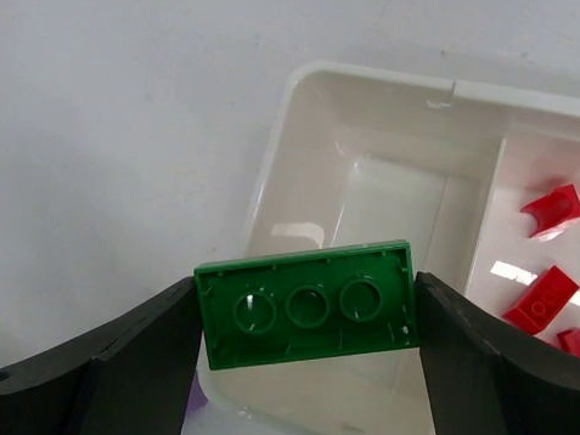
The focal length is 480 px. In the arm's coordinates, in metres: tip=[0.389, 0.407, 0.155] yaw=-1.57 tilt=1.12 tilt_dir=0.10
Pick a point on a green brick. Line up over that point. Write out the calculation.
Green brick: pixel (330, 301)
Where the gripper would land: (309, 285)
Offset right in the picture ≈ 0.009 m
Offset up in the picture ≈ -0.007 m
Picture right, in the arm's axes = (cos(yaw), sin(yaw)) = (cos(-1.57), sin(-1.57)) = (0.001, -1.000)
Picture up, in the arm's axes = (-sin(yaw), cos(yaw)) = (1.000, 0.001)
Move = offset right * picture right + offset up * picture up = 0.009 * (0.001, -1.000) + (-0.007) * (1.000, 0.001) = (-0.007, -0.009) m
New position = tip + move = (0.389, 0.407) + (-0.007, -0.009) = (0.382, 0.398) m
Length of the move = sqrt((-0.007)^2 + (-0.009)^2) = 0.011 m
Lined up before the move (within 0.02 m)? 0.011 < 0.02, so yes
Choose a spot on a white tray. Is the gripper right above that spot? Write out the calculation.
White tray: pixel (381, 156)
Where the gripper would land: (309, 285)
Offset right in the picture ≈ 0.013 m
Offset up in the picture ≈ 0.083 m
Picture right, in the arm's axes = (cos(yaw), sin(yaw)) = (cos(-1.57), sin(-1.57)) = (0.001, -1.000)
Picture up, in the arm's axes = (-sin(yaw), cos(yaw)) = (1.000, 0.001)
Move = offset right * picture right + offset up * picture up = 0.013 * (0.001, -1.000) + 0.083 * (1.000, 0.001) = (0.083, -0.013) m
New position = tip + move = (0.389, 0.407) + (0.083, -0.013) = (0.472, 0.394) m
Length of the move = sqrt(0.083^2 + (-0.013)^2) = 0.084 m
Lined up (within 0.02 m)? 0.084 >= 0.02, so no
